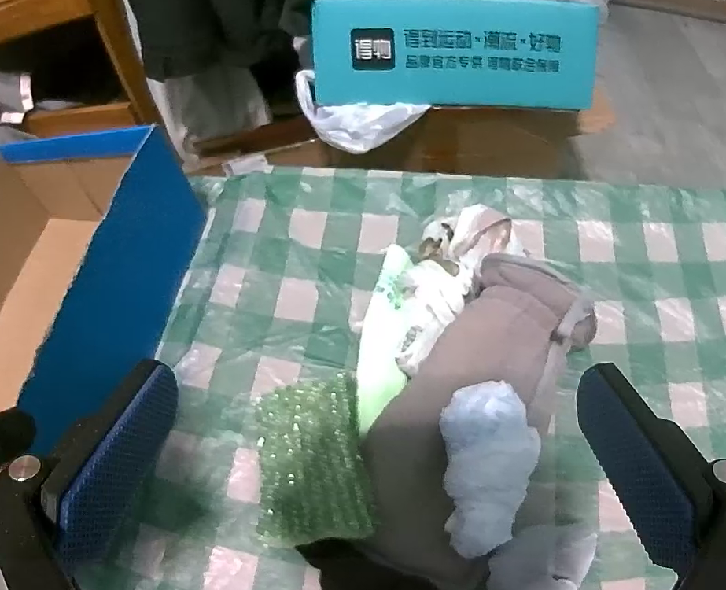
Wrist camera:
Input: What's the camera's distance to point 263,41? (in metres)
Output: Seen from the camera, point 263,41 lies at a depth of 0.601 metres.
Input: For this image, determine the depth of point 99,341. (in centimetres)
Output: The distance from the camera to point 99,341 is 28.2 centimetres.
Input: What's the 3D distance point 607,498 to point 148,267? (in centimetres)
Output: The segment joining point 607,498 and point 148,267 has a length of 35.7 centimetres.
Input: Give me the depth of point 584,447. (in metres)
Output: Looking through the camera, point 584,447 is about 0.292 metres away.
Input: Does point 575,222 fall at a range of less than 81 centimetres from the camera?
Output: Yes.
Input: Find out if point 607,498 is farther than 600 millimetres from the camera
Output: No.
